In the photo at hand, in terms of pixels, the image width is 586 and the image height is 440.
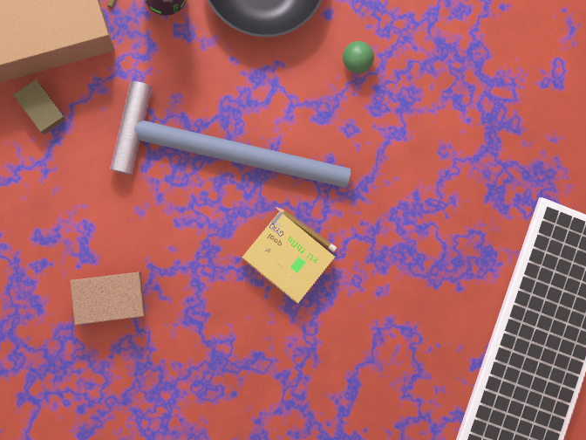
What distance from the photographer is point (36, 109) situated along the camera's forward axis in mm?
1013

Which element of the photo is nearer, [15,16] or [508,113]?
[15,16]

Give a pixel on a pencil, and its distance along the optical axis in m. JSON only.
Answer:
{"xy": [309, 230], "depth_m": 1.055}

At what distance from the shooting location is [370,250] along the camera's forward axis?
1069 mm

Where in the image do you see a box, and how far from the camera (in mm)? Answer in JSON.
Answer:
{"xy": [288, 257], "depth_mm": 1029}

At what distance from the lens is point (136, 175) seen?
1.043 meters

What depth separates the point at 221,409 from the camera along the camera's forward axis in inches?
40.93

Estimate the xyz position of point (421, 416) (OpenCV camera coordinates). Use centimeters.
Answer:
(16.2, 24.8, 106.6)

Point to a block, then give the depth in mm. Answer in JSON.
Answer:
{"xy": [39, 106], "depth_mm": 1013}

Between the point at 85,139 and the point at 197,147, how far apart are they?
138mm

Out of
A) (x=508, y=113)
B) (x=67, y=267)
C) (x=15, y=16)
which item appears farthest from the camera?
(x=508, y=113)

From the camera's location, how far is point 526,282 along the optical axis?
1.071 metres

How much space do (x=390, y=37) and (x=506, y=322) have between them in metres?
0.393

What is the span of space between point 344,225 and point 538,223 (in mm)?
251

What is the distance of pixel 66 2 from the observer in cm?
97.3

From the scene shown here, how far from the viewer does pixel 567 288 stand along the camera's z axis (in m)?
1.077

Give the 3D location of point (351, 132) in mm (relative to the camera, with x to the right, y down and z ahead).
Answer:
(75, -111, 1074)

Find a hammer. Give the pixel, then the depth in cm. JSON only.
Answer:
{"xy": [207, 145], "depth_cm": 102.9}

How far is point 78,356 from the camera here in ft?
3.362

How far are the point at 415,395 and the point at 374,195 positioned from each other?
0.258 meters
